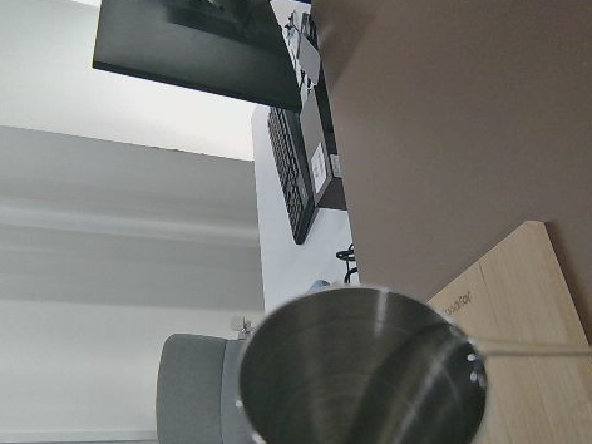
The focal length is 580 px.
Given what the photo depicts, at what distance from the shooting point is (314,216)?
1.174m

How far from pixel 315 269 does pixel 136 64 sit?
1.668 feet

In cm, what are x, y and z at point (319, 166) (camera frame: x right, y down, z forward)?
(4.0, -9.7, 101.3)

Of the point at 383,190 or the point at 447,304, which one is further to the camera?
the point at 383,190

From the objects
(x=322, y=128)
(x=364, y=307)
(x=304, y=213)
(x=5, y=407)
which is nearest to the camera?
(x=364, y=307)

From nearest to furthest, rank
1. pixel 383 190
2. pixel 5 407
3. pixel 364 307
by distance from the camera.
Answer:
pixel 364 307 < pixel 383 190 < pixel 5 407

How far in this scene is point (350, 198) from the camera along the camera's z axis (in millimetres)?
785

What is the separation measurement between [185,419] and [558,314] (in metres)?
2.004

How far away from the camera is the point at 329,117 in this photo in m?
1.032

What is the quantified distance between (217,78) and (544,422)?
0.672 m

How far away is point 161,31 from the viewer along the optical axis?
934 mm

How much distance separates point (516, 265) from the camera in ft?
1.455

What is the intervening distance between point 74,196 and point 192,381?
2.978ft

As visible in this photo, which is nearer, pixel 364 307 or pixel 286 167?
pixel 364 307

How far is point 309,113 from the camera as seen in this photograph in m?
1.095

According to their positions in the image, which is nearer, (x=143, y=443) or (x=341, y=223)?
(x=341, y=223)

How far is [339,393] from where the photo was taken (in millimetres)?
196

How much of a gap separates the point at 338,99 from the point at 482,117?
1.189 ft

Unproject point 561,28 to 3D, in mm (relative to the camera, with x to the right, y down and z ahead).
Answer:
(204, -149, 449)

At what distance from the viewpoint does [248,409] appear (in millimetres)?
162

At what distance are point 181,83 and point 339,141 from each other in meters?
0.246

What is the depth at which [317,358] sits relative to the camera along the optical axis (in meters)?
0.193

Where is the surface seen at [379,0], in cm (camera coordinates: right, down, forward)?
(10.9, -28.9, 76.6)
